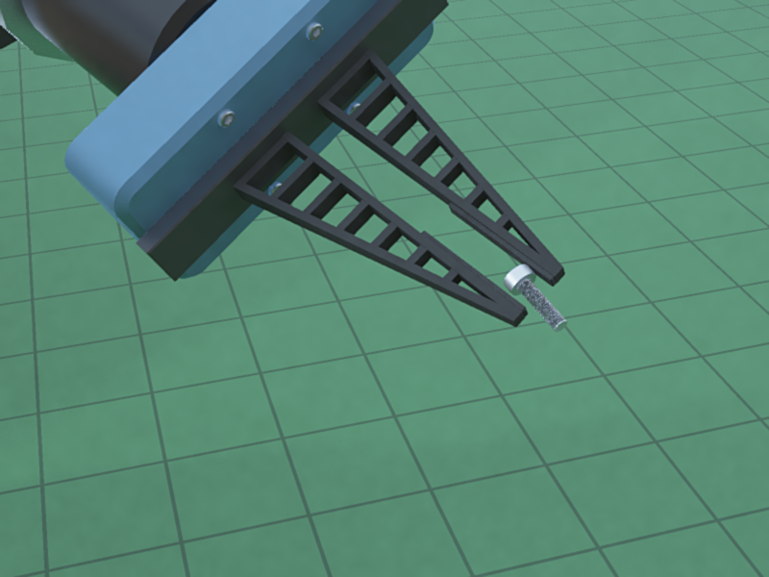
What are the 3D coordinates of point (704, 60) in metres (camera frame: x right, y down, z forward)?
(0.250, -0.178, 0.891)

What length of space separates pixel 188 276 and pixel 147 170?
46mm

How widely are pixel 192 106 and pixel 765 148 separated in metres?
0.542

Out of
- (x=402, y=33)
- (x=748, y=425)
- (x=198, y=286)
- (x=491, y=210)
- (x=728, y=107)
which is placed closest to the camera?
(x=402, y=33)

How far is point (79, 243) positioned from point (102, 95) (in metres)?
0.230

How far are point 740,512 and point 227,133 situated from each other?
0.271 m

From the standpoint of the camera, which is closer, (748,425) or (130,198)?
(130,198)

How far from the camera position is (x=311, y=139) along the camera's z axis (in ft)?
1.076

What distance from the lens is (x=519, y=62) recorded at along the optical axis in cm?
89.4

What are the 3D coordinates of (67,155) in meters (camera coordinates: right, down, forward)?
(-0.086, -0.036, 0.308)

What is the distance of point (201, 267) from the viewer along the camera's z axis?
0.336m

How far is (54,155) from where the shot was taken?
0.762 metres

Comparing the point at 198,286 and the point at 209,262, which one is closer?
the point at 209,262

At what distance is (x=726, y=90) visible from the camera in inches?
32.93

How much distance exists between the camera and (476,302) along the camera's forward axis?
11.08 inches

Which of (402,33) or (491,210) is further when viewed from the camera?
(491,210)

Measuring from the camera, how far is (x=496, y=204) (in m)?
0.292

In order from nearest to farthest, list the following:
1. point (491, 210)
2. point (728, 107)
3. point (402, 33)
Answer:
point (402, 33) → point (491, 210) → point (728, 107)

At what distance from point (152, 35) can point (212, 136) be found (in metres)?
0.036

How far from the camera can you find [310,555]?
44.1cm

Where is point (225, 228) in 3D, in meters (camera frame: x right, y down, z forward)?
(-0.045, -0.017, 0.323)

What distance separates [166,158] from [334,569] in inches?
7.82

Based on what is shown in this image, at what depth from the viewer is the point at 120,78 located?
1.088ft
